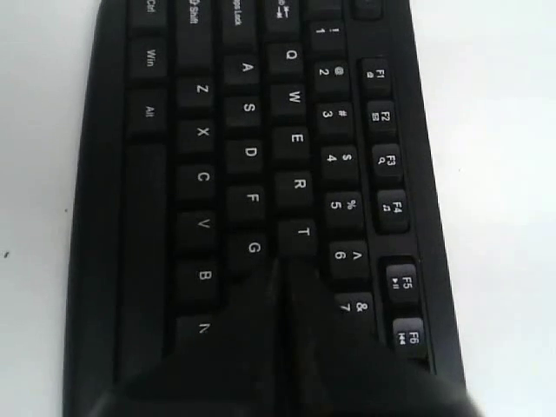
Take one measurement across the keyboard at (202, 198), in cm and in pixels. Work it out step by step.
Real span ~ 14.3 cm
Endpoints: (74, 210), (433, 177)
Apparent span = sqrt((433 - 74)**2 + (210 - 177)**2) = 361 px
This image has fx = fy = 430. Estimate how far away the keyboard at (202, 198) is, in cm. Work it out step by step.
Distance = focal length * real span / apparent span = 430 * 14.3 / 361 = 17.0 cm
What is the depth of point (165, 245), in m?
0.161
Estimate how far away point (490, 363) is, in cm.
17.6
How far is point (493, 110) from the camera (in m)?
0.201
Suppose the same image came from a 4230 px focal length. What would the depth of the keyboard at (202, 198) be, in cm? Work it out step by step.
Distance = focal length * real span / apparent span = 4230 * 14.3 / 361 = 167.6 cm
